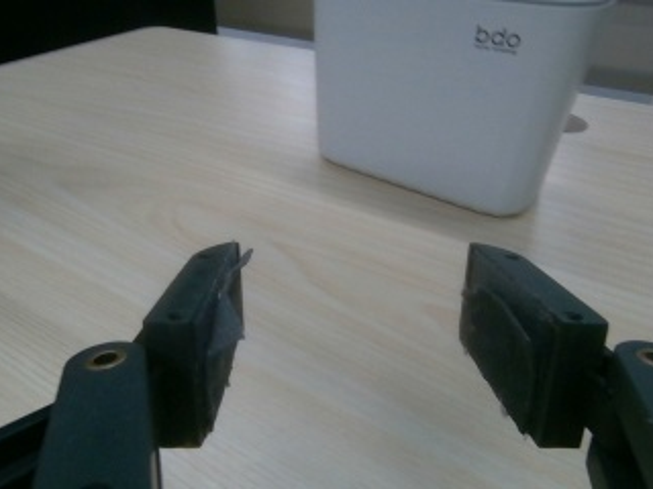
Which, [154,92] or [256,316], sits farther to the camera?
[154,92]

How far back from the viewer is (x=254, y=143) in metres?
0.330

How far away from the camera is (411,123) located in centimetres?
25.2

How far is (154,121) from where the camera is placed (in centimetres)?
36.1

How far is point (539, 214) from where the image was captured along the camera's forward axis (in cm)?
26.2

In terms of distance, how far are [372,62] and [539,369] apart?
0.211 meters

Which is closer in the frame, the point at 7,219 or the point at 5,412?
the point at 5,412

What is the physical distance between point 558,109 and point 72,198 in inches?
10.93

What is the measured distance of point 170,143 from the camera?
0.328 metres

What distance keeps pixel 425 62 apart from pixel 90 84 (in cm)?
35.3

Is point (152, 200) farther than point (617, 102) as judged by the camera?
No

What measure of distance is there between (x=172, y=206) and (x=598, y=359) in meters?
0.240

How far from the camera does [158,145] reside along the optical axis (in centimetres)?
32.6

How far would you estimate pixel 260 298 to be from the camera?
0.206 metres

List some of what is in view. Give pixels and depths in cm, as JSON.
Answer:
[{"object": "white holder", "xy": [454, 92], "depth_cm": 22.8}]

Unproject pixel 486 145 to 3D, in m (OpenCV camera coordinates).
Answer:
(0.084, -0.052, 0.235)

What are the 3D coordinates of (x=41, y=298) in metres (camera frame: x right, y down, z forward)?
(-0.133, 0.025, 0.203)

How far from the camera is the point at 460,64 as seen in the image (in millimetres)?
219
